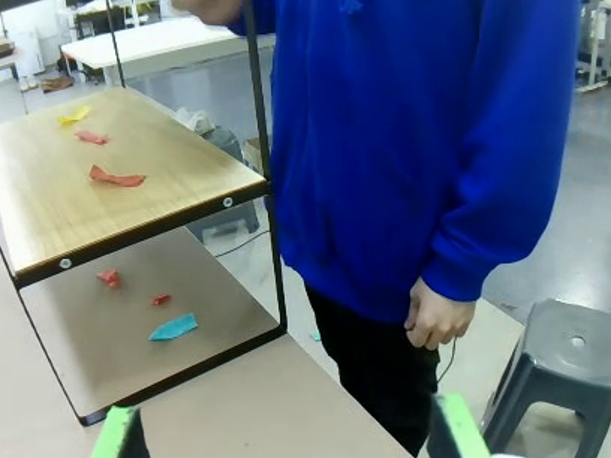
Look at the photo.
From the lens, the dark stool near (562, 350) is about 106.0 cm away.
From the lens, the surface at (557, 57) is about 43.1 cm away.
From the lens, the surface at (478, 177) is about 50.7 cm away.
From the lens, the surface at (102, 207) is about 40.0 cm away.
